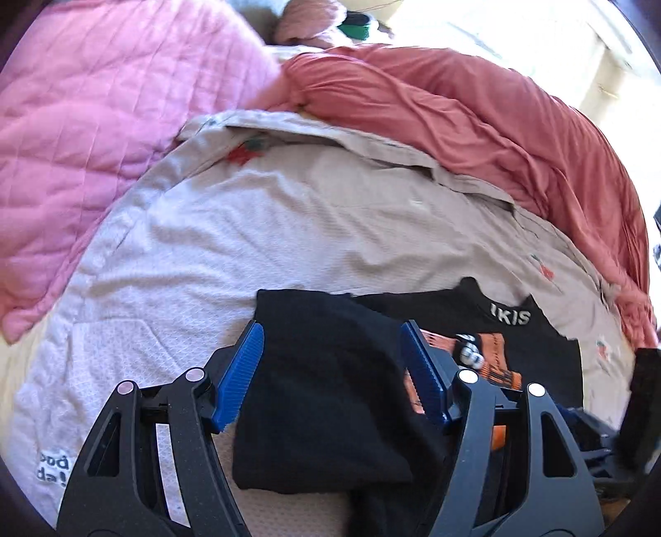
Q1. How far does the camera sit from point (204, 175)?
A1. 0.262 m

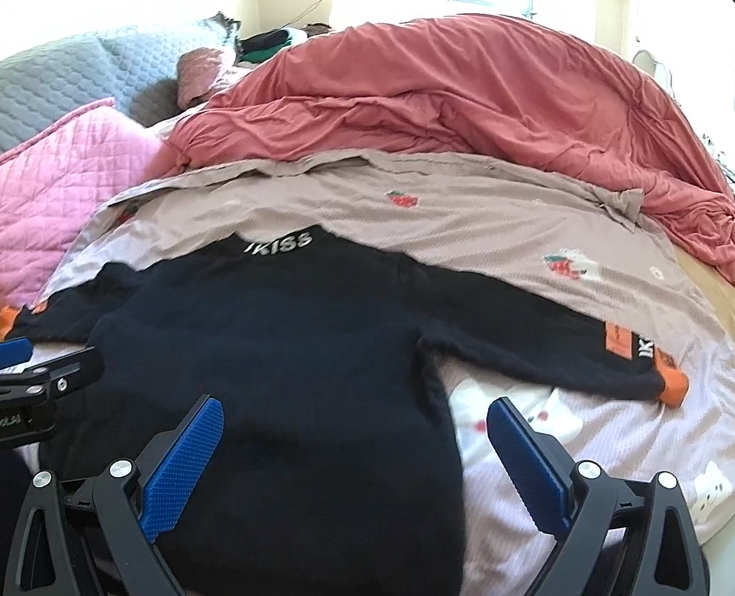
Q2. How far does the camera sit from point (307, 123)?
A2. 0.636 m

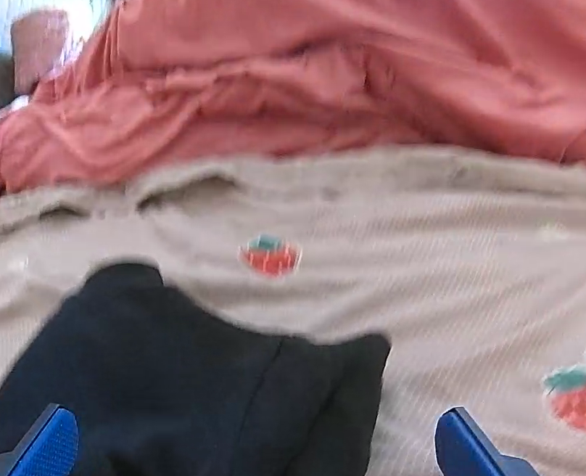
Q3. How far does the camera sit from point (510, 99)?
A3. 0.474 m

